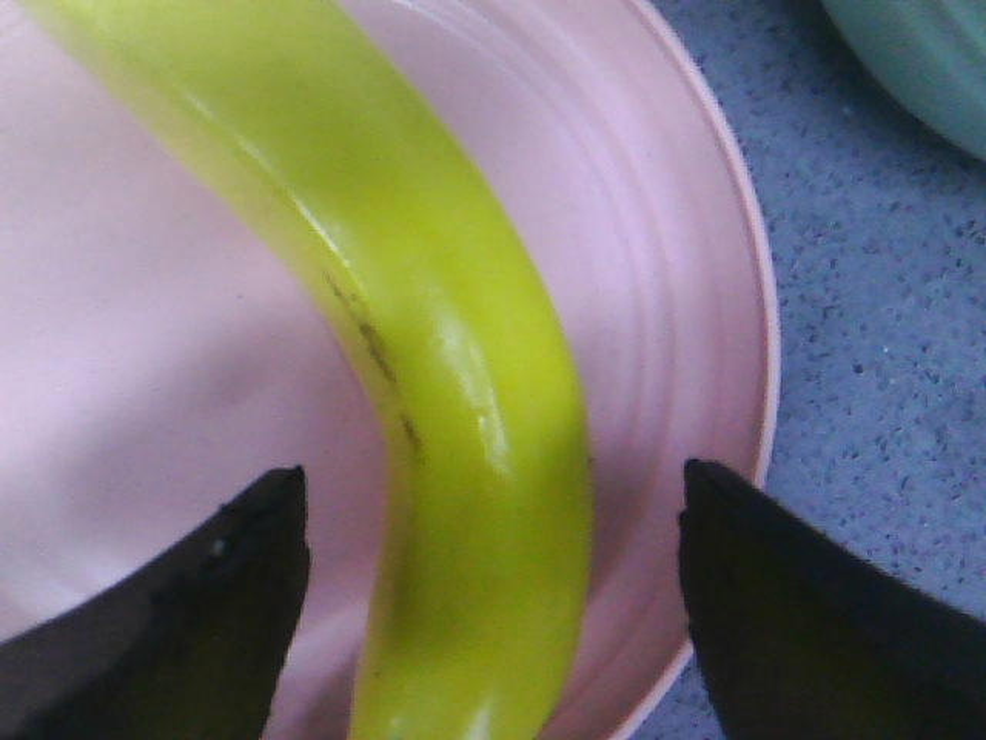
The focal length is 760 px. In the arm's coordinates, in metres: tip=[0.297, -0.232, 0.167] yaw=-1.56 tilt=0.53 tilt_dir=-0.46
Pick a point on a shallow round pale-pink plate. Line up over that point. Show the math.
Shallow round pale-pink plate: at (173, 369)
Going straight down, the gripper lands at: (488, 553)
Offset right in the image ~ -0.052 m
Offset up in the image ~ 0.029 m
Image right, in the arm's axes = (cos(yaw), sin(yaw)) = (cos(-1.56), sin(-1.56)) = (0.011, -1.000)
Image up, in the arm's axes = (-sin(yaw), cos(yaw)) = (1.000, 0.011)
Move = offset right * image right + offset up * image up = -0.052 * (0.011, -1.000) + 0.029 * (1.000, 0.011) = (0.028, 0.052) m
Goal = tip + move = (0.297, -0.232) + (0.028, 0.052) = (0.325, -0.180) m
Distance to move = sqrt(0.028**2 + 0.052**2) = 0.059 m
Lined up to begin with (within 0.02 m)? 0.059 >= 0.02, so no
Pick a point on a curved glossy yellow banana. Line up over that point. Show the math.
Curved glossy yellow banana: at (268, 93)
Going straight down, the gripper lands at: (488, 553)
Offset right in the image ~ -0.036 m
Offset up in the image ~ 0.066 m
Image right, in the arm's axes = (cos(yaw), sin(yaw)) = (cos(-1.56), sin(-1.56)) = (0.011, -1.000)
Image up, in the arm's axes = (-sin(yaw), cos(yaw)) = (1.000, 0.011)
Move = offset right * image right + offset up * image up = -0.036 * (0.011, -1.000) + 0.066 * (1.000, 0.011) = (0.066, 0.037) m
Goal = tip + move = (0.297, -0.232) + (0.066, 0.037) = (0.363, -0.195) m
Distance to move = sqrt(0.066**2 + 0.037**2) = 0.076 m
Lined up to begin with (within 0.02 m)? 0.076 >= 0.02, so no
